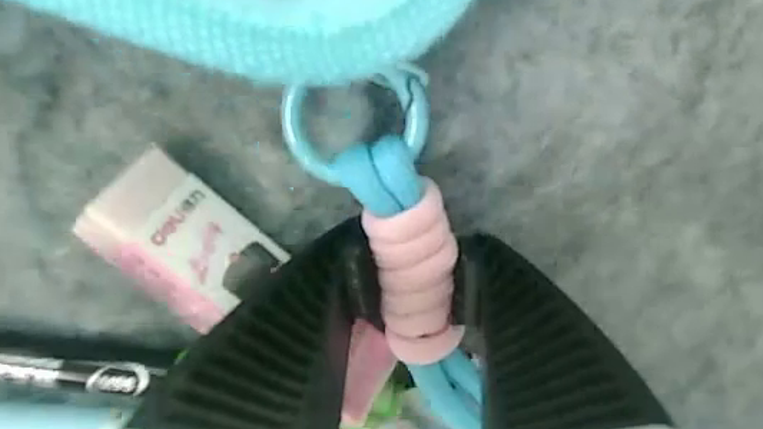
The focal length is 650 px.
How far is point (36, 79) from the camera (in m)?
0.12
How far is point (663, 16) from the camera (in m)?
0.12
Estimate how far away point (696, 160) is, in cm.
13.1
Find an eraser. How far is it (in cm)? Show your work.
Position in the image: (178, 236)
Edges: (142, 287), (217, 195)
Size in pixels = sqrt((217 - 142)**2 + (287 - 195)**2) = 119 px
True size ~ 2.2 cm
Distance = focal length * true size / size in pixels = 650 * 2.2 / 119 = 12.0 cm
